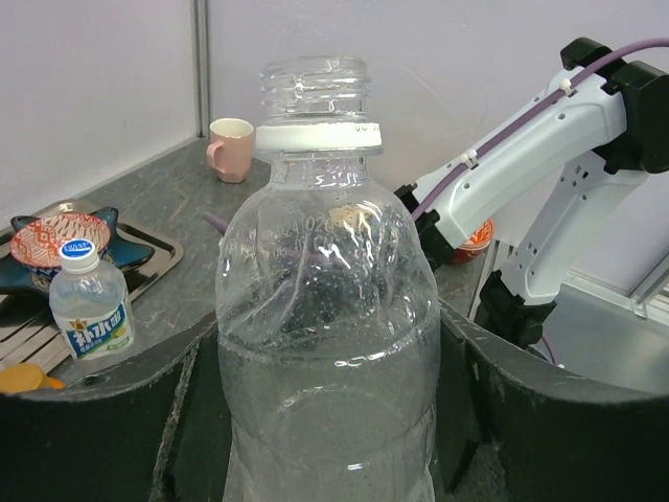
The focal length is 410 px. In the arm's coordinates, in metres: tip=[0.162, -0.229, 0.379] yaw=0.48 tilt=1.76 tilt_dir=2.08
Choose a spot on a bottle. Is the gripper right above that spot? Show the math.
Bottle: at (89, 300)
Where the gripper would land: (336, 303)
Error right in the image ≈ -0.208 m
Error up in the image ≈ 0.167 m
Image right, in the arm's axes = (cos(yaw), sin(yaw)) = (cos(0.48), sin(0.48)) = (0.887, 0.462)
Image up, in the arm's axes = (-sin(yaw), cos(yaw)) = (-0.462, 0.887)
Move = error right * image right + error up * image up = -0.208 * (0.887, 0.462) + 0.167 * (-0.462, 0.887) = (-0.262, 0.052) m
Goal = tip + move = (0.162, -0.229) + (-0.262, 0.052) = (-0.100, -0.177) m
Distance to move = sqrt((-0.262)^2 + 0.052^2) = 0.267 m
Lined up (within 0.02 m)? 0.267 >= 0.02, so no
